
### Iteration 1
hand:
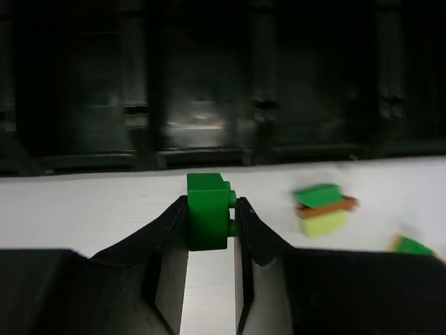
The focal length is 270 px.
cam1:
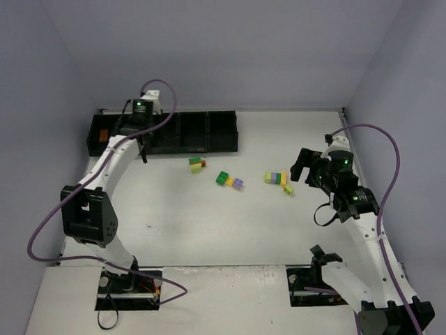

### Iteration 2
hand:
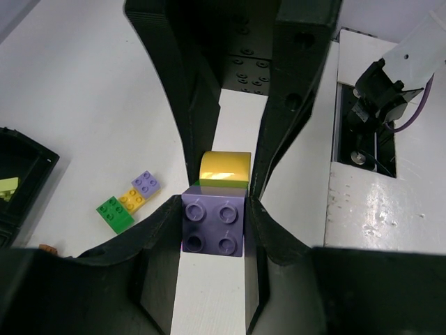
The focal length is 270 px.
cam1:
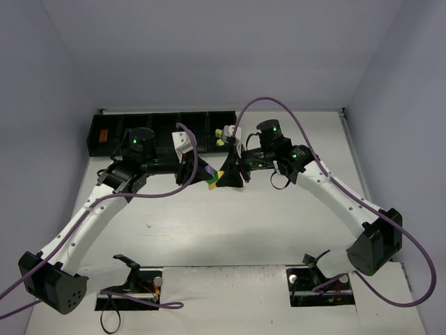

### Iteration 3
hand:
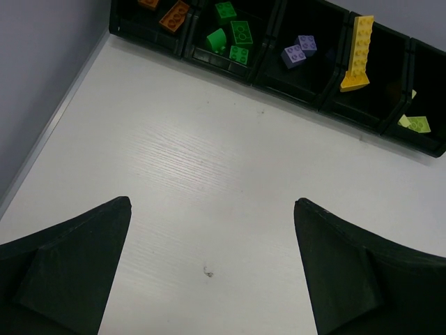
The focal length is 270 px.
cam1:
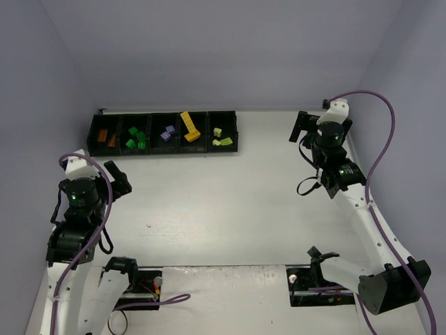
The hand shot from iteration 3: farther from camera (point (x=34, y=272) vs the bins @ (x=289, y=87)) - the bins @ (x=289, y=87)
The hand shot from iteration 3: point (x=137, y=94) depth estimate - 436 mm
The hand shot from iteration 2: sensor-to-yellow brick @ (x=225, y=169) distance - 170 mm
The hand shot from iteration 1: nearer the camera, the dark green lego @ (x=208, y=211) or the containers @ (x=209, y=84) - the dark green lego
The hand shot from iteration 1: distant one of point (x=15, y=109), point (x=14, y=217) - point (x=14, y=217)
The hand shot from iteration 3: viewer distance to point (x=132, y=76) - 443 mm
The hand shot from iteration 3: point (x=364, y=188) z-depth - 466 mm
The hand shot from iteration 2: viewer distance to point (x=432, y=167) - 525 mm
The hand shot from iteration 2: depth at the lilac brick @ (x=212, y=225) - 134 mm
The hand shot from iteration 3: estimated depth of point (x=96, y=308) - 110 mm
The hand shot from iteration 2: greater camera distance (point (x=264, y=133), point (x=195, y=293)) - point (x=195, y=293)
